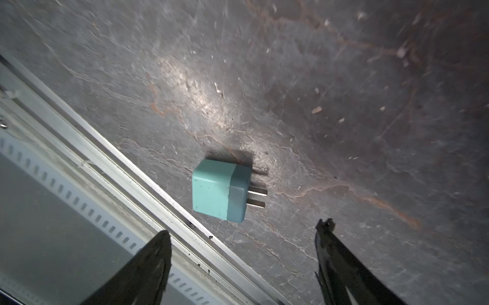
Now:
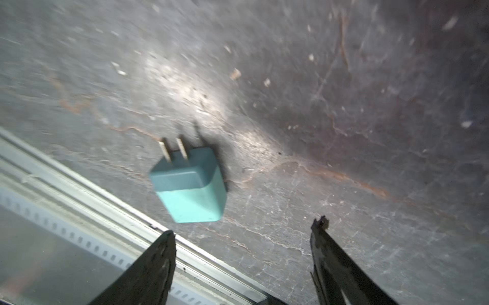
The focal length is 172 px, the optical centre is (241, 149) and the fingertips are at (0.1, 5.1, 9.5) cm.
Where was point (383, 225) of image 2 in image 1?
[409, 251]
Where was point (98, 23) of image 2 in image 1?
[212, 51]
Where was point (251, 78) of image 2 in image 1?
[329, 115]
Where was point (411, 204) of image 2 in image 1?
[437, 236]
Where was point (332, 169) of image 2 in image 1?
[377, 197]
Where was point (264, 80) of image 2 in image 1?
[339, 118]
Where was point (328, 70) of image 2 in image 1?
[393, 120]
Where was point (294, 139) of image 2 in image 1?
[350, 168]
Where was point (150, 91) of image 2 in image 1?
[238, 110]
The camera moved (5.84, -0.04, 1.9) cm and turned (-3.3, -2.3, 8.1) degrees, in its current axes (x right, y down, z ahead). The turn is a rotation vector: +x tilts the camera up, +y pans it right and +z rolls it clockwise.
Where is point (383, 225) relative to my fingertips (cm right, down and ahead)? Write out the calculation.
Match in image 1: (409, 251)
Lens distortion: small
With the camera's turn undone = (409, 251) rotated by (3.3, 2.3, -8.1) degrees = (430, 217)
Shift in x = 430 − 383 = 47 px
Pixels from centre = 430 − 241 = 189 px
Depth = (focal length × move right − pixels from centre × move ahead) ÷ shift = (172 × 5.84 − 189 × 1.9) ÷ 47 = (1004.48 − 359.1) ÷ 47 = 645.38 ÷ 47 = 13.7 cm
Right of the camera ≈ 11.4 cm
Down from the camera ≈ 5.6 cm
From the fingertips = (right, down, depth) − fingertips = (11.4, 5.6, 13.7) − (0.1, 5.1, 9.5) = (11.3, 0.5, 4.2) cm
Between the fingers? no
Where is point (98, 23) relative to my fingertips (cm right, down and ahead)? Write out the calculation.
Match in image 1: (212, 51)
Lens distortion: small
With the camera's turn undone = (212, 51) rotated by (3.3, 2.3, -8.1) degrees = (204, 43)
Shift in x = 204 − 98 = 106 px
Pixels from centre = 204 − 241 = -37 px
Depth = (focal length × move right − pixels from centre × move ahead) ÷ shift = (172 × 5.84 − (-37) × 1.9) ÷ 106 = (1004.48 − (-70.3)) ÷ 106 = 1074.78 ÷ 106 = 10.1 cm
Right of the camera ≈ -8.4 cm
Down from the camera ≈ -7.0 cm
From the fingertips = (right, down, depth) − fingertips = (-8.4, -7.0, 10.1) − (0.1, 5.1, 9.5) = (-8.5, -12.1, 0.6) cm
Between the fingers? no
